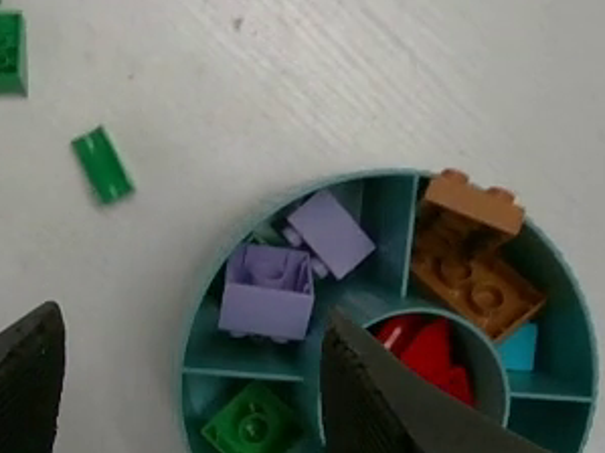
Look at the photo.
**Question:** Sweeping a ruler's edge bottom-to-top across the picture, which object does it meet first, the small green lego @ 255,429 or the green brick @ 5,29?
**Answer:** the small green lego

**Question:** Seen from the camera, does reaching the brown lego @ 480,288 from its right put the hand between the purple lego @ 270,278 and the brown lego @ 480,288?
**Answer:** no

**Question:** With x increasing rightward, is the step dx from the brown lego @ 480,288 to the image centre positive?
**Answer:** no

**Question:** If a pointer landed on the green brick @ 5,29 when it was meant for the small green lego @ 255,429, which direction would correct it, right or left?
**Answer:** right

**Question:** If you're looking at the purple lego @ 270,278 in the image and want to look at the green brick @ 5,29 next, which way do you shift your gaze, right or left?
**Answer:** left

